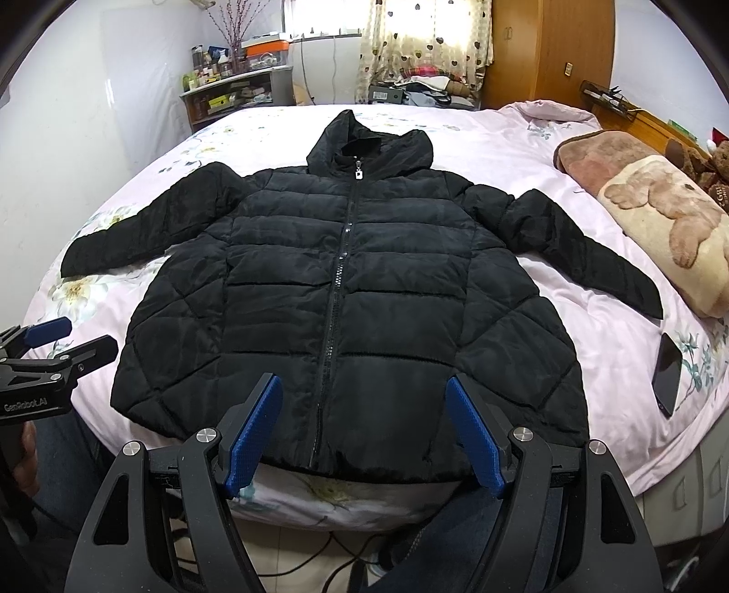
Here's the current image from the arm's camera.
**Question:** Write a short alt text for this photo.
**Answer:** A black quilted jacket with a zip front lies spread out on a bed, with gripper jaws in the foreground.

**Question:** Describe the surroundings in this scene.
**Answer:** This looks like a lived-in bedroom with pale walls and floral bedding. A shelf crowded with bottles and boxes stands at the back left, and a tall wooden cabinet is at the back right. Soft toys and a plush brown and cream item sit along the right side.

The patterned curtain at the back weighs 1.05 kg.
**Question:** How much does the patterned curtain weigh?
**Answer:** The patterned curtain weighs 1.05 kg.

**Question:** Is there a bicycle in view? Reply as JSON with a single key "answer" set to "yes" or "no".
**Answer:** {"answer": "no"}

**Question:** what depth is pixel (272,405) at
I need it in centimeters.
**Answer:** 10.7 cm

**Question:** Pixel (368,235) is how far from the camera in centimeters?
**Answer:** 36.0 cm

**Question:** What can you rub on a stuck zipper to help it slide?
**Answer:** Candle wax or pencil graphite

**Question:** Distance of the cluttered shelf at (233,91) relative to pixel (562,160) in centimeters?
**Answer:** 197.3 cm

